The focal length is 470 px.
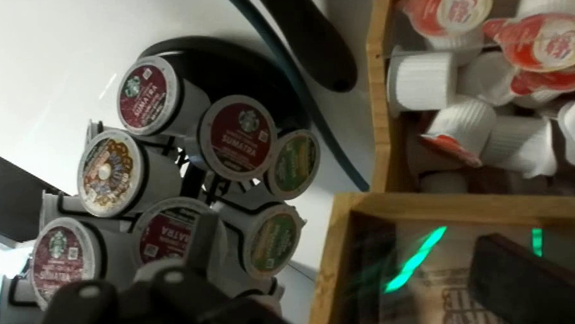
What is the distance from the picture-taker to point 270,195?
0.298 m

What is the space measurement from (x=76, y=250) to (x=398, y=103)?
17.9cm

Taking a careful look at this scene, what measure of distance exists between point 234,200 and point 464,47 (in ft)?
0.504

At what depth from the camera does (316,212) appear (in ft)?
1.571

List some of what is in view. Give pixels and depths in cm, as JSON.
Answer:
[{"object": "brown printed packet", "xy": [450, 298], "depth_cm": 15.7}]

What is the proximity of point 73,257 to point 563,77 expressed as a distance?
250 mm

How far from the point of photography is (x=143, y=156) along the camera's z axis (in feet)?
0.830

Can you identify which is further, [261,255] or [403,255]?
[261,255]

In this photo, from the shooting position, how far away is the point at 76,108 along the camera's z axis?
17.00 inches

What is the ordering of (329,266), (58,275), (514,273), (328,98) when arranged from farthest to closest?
(328,98), (58,275), (329,266), (514,273)

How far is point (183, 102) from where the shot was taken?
28.2 cm

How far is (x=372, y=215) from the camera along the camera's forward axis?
177mm

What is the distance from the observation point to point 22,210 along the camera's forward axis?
3.734 feet

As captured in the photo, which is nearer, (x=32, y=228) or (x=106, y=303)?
(x=106, y=303)

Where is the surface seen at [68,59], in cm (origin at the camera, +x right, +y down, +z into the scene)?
(-17.6, -8.2, 36.9)

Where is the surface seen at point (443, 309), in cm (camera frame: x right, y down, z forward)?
(5.1, 4.9, 15.6)

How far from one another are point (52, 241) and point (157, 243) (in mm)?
55

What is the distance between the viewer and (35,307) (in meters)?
0.240
